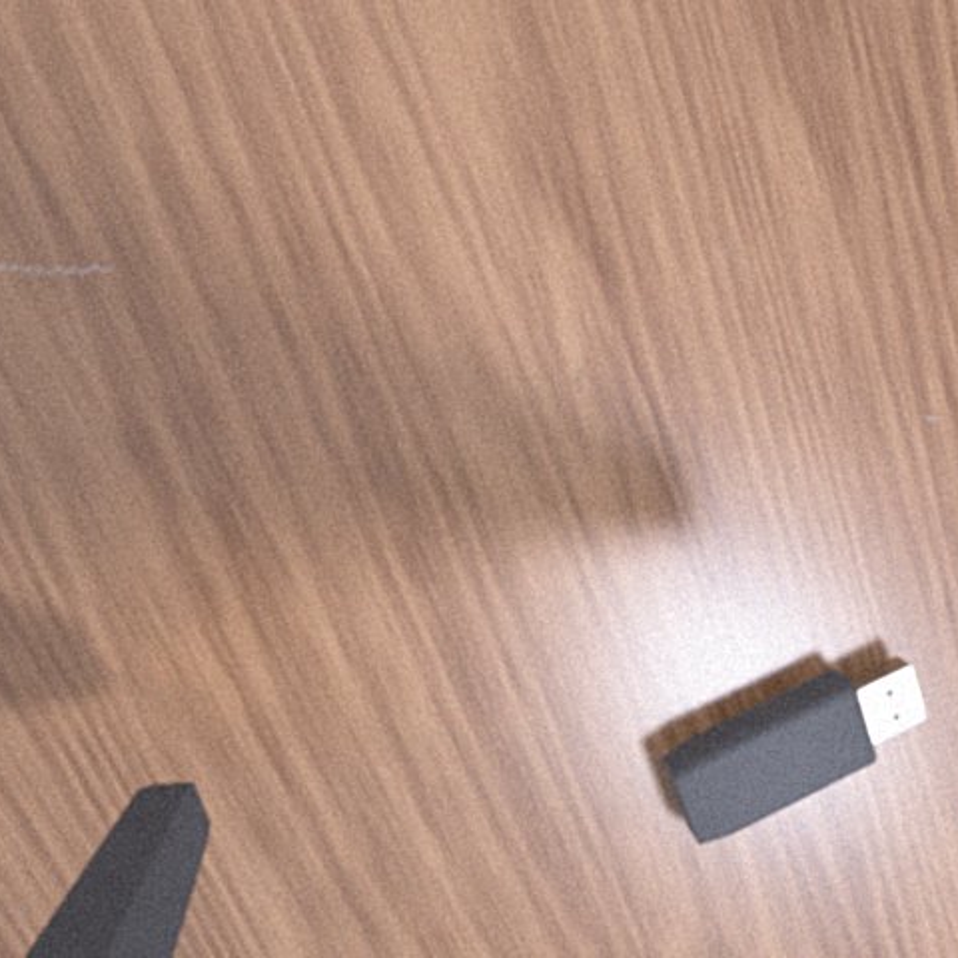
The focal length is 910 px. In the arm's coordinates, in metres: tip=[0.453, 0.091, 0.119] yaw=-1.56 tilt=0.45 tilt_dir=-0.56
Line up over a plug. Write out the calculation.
Plug: pixel (789, 747)
Spot straight below the gripper: (530, 678)
Offset right in the picture ~ 0.045 m
Offset up in the picture ~ -0.015 m
Picture right, in the arm's axes = (cos(yaw), sin(yaw)) = (cos(-1.56), sin(-1.56)) = (0.011, -1.000)
Picture up, in the arm's axes = (-sin(yaw), cos(yaw)) = (1.000, 0.011)
Move = offset right * picture right + offset up * picture up = 0.045 * (0.011, -1.000) + (-0.015) * (1.000, 0.011) = (-0.015, -0.045) m
Goal = tip + move = (0.453, 0.091) + (-0.015, -0.045) = (0.438, 0.046) m
Length of the move = sqrt((-0.015)**2 + (-0.045)**2) = 0.047 m
Lined up to begin with (within 0.02 m)? 0.047 >= 0.02, so no
